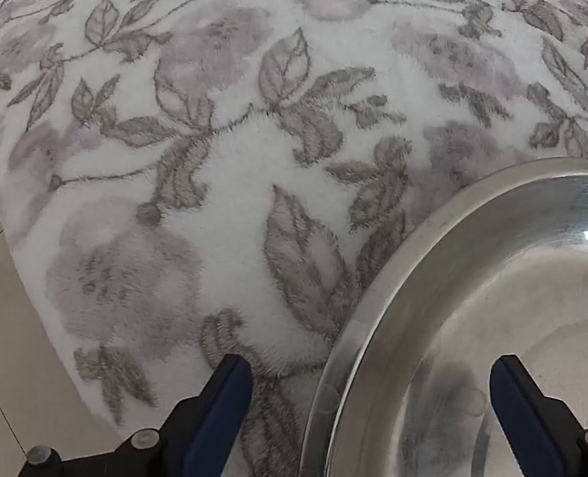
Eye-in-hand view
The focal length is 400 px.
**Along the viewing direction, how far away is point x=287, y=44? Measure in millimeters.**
Roughly 186 mm.

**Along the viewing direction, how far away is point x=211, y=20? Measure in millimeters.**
Roughly 197 mm.

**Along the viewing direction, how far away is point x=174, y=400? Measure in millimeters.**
Roughly 124 mm.

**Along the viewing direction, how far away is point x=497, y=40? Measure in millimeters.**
Roughly 191 mm.

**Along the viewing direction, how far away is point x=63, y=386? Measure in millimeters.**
Roughly 126 mm.

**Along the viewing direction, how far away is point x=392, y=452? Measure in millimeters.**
Roughly 113 mm.

